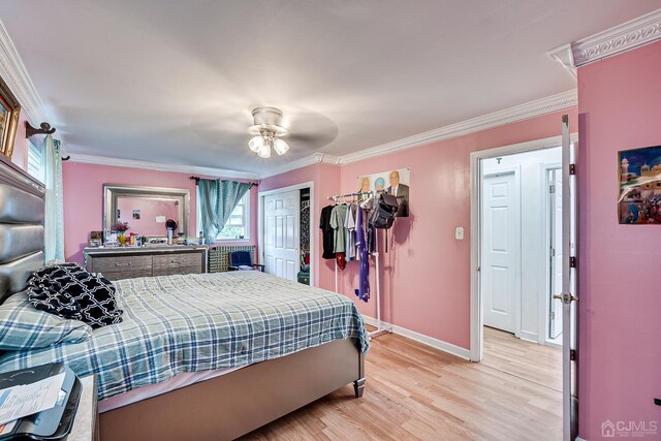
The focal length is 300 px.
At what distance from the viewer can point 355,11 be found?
55.9 inches

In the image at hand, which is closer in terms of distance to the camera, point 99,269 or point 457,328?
point 457,328

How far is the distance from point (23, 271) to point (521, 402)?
3437 millimetres

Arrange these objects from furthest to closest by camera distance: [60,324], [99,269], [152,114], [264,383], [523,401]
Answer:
[99,269], [152,114], [523,401], [264,383], [60,324]

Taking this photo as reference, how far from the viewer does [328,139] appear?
3479 mm

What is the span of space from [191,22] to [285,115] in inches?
48.3

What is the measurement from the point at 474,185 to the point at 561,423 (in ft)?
6.39

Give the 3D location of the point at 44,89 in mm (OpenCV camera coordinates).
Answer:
(-2102, -965, 2199)

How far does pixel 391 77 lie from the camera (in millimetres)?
2062

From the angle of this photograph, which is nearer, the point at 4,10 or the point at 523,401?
the point at 4,10

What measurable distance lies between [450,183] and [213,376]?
2736 millimetres

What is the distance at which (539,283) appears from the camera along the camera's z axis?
3.42 meters

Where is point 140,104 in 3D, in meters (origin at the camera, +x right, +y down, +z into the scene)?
(-1.58, -0.96, 2.48)

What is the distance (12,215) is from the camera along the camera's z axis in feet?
5.49

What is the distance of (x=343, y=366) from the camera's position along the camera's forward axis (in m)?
2.26

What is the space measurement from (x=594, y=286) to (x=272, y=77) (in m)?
2.37

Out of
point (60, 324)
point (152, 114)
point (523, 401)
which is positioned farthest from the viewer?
point (152, 114)

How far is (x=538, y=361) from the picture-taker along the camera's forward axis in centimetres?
294

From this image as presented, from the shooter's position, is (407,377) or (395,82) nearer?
(395,82)

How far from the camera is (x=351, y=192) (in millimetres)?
4344

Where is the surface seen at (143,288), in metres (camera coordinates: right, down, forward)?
(-1.59, 0.58, 2.53)

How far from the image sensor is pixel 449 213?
3.15 m

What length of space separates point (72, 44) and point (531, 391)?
393 cm
